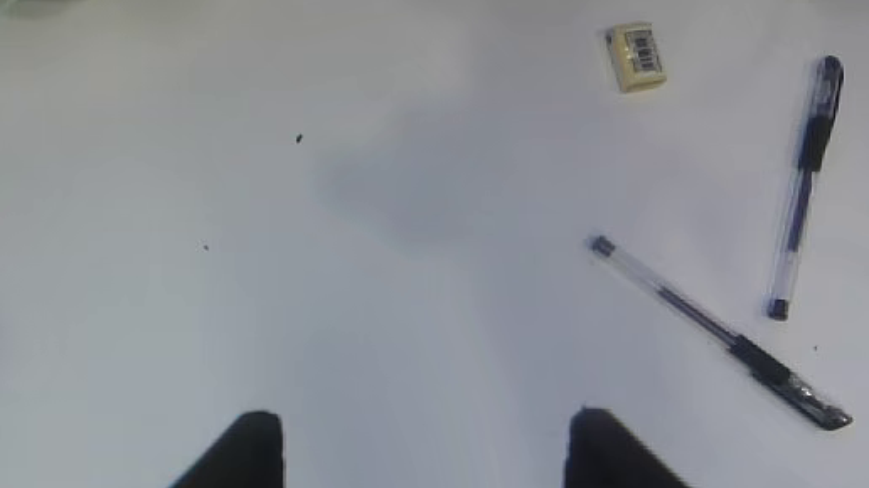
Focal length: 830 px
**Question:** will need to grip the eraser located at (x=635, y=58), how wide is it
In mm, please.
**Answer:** I'd put it at 23 millimetres.

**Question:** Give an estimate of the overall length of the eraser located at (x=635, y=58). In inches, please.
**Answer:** 1.4 inches, roughly.

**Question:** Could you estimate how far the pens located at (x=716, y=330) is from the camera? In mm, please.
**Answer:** Close to 404 millimetres.

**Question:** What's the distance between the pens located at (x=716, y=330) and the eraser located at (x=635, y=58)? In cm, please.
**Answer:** It comes to 14.1 centimetres.

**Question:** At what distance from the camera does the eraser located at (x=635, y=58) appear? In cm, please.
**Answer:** I'd estimate 41.8 centimetres.

